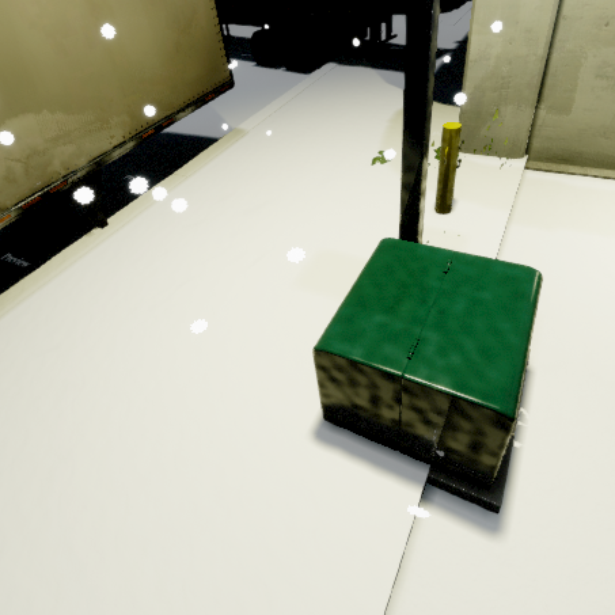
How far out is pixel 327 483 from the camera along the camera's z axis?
11.1 ft

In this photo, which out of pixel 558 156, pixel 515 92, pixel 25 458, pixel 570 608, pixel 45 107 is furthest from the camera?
pixel 558 156

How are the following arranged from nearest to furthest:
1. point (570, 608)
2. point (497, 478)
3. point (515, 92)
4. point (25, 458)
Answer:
point (570, 608) → point (497, 478) → point (25, 458) → point (515, 92)

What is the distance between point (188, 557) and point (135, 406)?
1422mm

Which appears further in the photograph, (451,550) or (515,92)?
(515,92)

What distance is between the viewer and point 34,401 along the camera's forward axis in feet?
13.8

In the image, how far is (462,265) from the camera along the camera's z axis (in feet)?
11.4

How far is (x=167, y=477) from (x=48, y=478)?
1023mm

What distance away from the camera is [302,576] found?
3014 mm

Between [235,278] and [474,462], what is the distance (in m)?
3.19

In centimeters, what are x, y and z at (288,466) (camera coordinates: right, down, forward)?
(-15, 121, 352)

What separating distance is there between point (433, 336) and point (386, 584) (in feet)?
5.20

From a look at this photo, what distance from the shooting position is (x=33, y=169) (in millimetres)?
4936

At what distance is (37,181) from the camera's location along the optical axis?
5023mm

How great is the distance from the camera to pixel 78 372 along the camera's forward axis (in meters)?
4.40

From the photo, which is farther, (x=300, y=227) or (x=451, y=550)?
(x=300, y=227)

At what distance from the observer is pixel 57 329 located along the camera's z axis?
16.1 ft

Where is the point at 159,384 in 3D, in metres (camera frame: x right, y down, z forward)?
(-1.41, 0.71, 4.19)

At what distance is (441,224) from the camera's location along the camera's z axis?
5465 millimetres

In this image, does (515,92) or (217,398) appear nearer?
(217,398)

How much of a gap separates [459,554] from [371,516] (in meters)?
0.62

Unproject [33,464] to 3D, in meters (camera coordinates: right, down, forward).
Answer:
(-2.31, 1.30, 3.76)

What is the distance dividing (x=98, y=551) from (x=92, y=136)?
4.74 m
